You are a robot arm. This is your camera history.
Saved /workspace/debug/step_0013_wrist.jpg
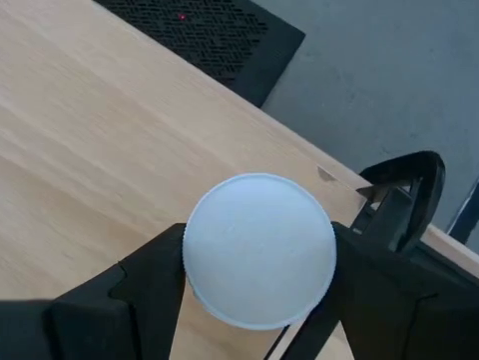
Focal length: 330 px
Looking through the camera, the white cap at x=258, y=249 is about 9 centimeters away.
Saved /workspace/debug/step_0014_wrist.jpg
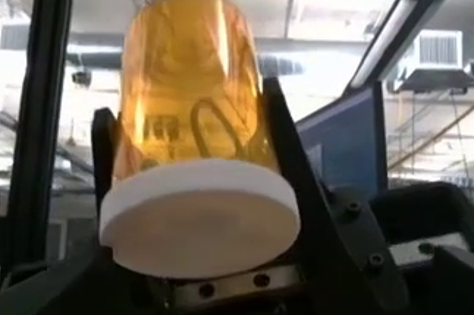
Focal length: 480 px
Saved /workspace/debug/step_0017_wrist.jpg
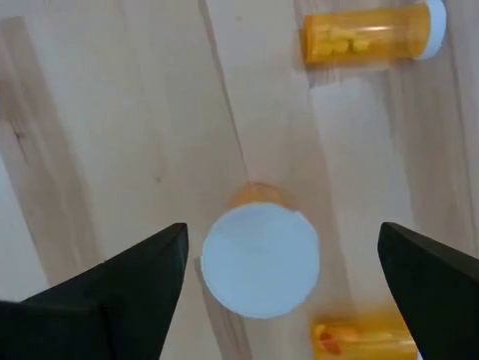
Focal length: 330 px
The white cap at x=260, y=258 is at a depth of 12 centimeters.
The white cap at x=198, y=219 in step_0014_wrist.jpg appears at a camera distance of 10 centimeters.
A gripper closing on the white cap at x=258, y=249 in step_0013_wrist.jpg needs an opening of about 4 centimeters.
